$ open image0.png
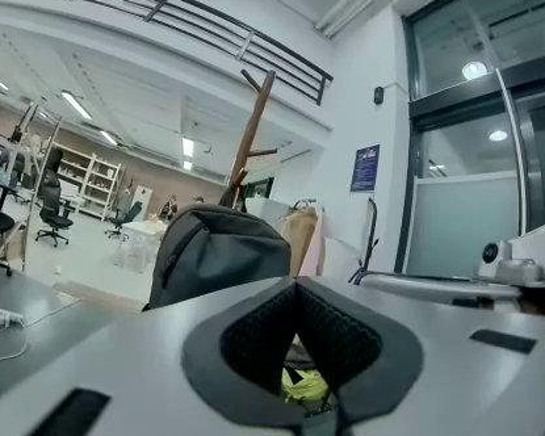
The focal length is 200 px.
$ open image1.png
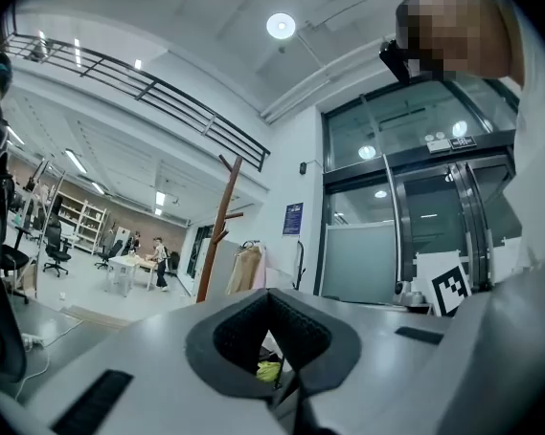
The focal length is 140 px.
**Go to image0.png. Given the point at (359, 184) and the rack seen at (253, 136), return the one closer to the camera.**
rack seen at (253, 136)

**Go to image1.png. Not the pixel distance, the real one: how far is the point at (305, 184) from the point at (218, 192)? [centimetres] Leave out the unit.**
225

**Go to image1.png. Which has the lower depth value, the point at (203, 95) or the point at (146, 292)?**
point at (203, 95)

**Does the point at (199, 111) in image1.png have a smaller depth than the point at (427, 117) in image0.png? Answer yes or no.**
No.

